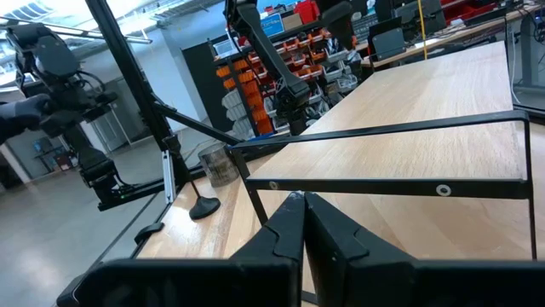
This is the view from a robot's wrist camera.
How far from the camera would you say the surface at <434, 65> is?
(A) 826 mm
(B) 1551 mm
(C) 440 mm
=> (C) 440 mm
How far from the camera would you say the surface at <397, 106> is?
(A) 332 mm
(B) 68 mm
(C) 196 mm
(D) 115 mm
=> (A) 332 mm
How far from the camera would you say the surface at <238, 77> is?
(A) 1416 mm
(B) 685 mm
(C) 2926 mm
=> (C) 2926 mm
